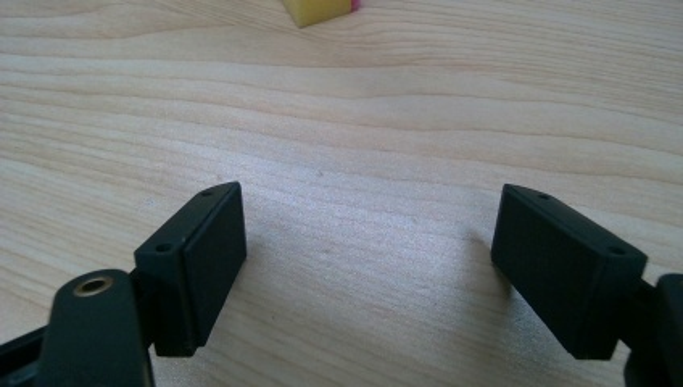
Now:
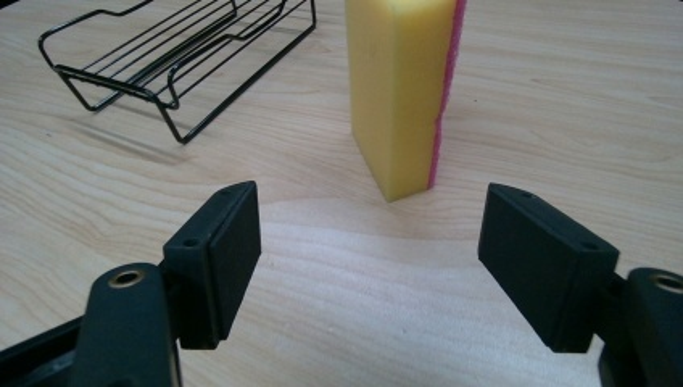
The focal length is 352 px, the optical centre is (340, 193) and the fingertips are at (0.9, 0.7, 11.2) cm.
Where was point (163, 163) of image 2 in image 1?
out of view
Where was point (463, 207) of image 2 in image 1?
[398, 30]
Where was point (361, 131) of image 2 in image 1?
out of view
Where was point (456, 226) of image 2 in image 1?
[389, 51]
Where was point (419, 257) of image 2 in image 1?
[341, 87]
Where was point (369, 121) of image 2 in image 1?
out of view
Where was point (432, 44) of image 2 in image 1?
out of view
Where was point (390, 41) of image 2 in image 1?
out of view
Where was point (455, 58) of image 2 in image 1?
out of view
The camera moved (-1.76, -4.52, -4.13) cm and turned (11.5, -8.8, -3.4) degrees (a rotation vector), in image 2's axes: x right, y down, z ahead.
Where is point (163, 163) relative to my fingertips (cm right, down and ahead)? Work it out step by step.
In image 1: out of view, so can't triangulate
Depth by eye: about 24.5 cm
Right of the camera = (x - centre x) * depth / focal length = (163 - 340) * 24.5 / 352 = -12.3 cm
Down from the camera = (y - centre y) * depth / focal length = (163 - 193) * 24.5 / 352 = -2.1 cm
From the fingertips = (right, down, depth) - fingertips = (-12.3, -2.1, 24.5) - (0.9, 0.7, 11.2) = (-13.2, -2.8, 13.3) cm
If I closed now, would that point be between the fingertips? no
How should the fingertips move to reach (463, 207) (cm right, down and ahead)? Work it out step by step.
In image 1: (398, 30)
Lens distortion: small
With the camera's turn undone = (398, 30) rotated by (-11.5, 8.8, 3.4) degrees = (457, 110)
Shift in y = 110 - 207 = -97 px
Pixels from centre = 110 - 193 = -83 px
Depth = (focal length * move down - pixels from centre * move ahead) / shift = (352 * (-4.52) - (-83) * (-4.13)) / (-97) = (-1591.04 - 342.79) / (-97) = -1933.83 / (-97) = 19.9 cm
Right of the camera = (x - centre x) * depth / focal length = (463 - 340) * 19.9 / 352 = 7.0 cm
Down from the camera = (y - centre y) * depth / focal length = (207 - 193) * 19.9 / 352 = 0.8 cm
From the fingertips = (right, down, depth) - fingertips = (7.0, 0.8, 19.9) - (0.9, 0.7, 11.2) = (6.1, 0.1, 8.7) cm
If I closed now, would that point be between the fingertips? no
